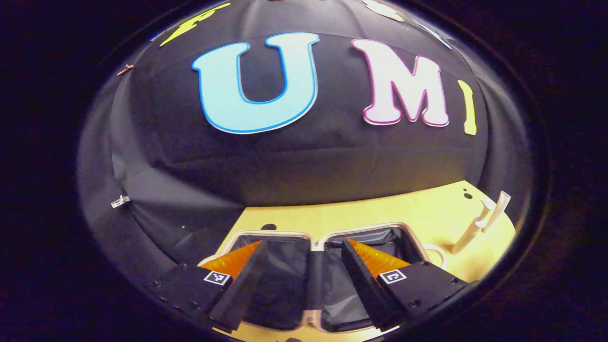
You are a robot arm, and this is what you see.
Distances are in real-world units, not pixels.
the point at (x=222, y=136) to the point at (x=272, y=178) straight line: 0.21 metres
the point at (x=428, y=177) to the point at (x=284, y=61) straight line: 0.66 metres
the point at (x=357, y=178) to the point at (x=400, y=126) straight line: 0.23 metres
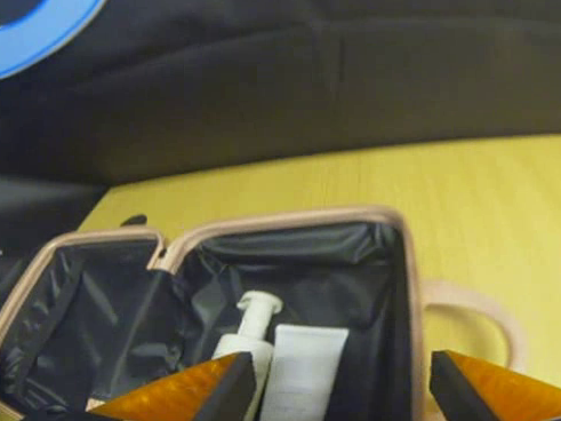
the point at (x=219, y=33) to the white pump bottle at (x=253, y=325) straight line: 0.33 metres
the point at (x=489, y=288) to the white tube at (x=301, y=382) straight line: 0.19 metres
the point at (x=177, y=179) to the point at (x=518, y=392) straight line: 0.55 metres
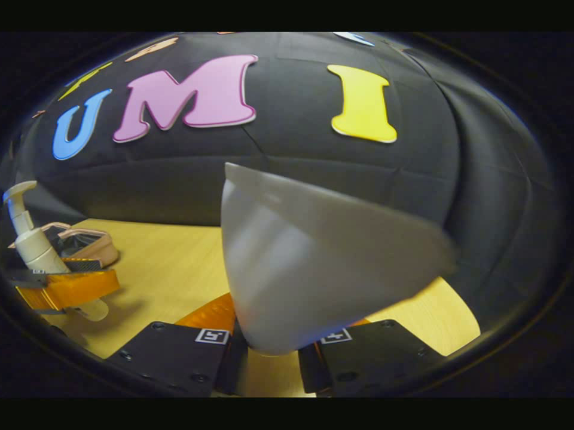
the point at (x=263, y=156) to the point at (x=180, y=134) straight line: 0.21 metres
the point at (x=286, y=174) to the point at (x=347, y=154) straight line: 0.15 metres
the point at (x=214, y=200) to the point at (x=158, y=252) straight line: 0.20 metres
